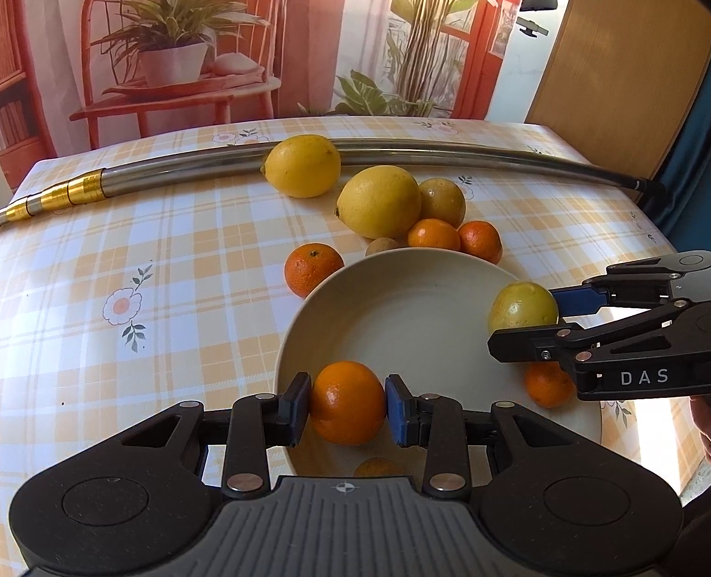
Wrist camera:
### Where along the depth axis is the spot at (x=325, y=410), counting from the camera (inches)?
5.2 inches

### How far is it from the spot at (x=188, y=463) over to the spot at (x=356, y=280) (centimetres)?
15.5 centimetres

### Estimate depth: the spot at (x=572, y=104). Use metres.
0.531 metres

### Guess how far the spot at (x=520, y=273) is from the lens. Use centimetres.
27.3 centimetres

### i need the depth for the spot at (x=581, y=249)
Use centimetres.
31.2 centimetres

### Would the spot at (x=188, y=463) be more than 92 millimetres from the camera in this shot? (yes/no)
no

